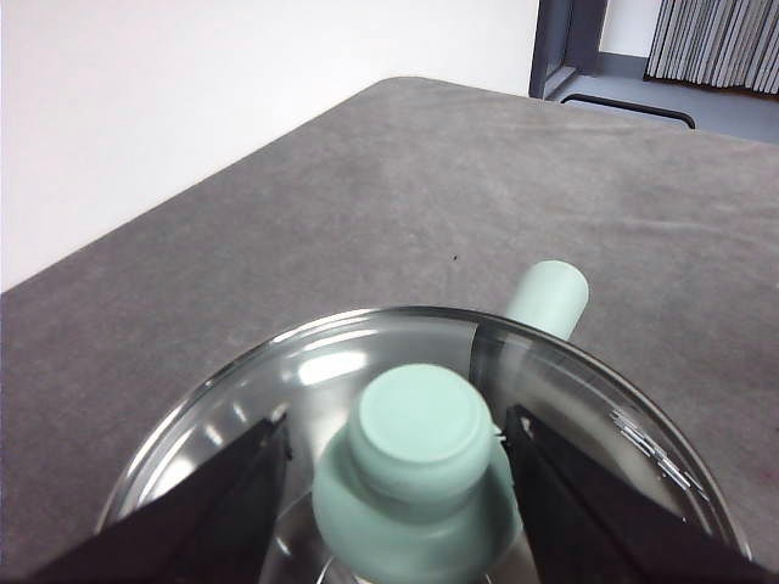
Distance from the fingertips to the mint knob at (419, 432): 0.5 inches.
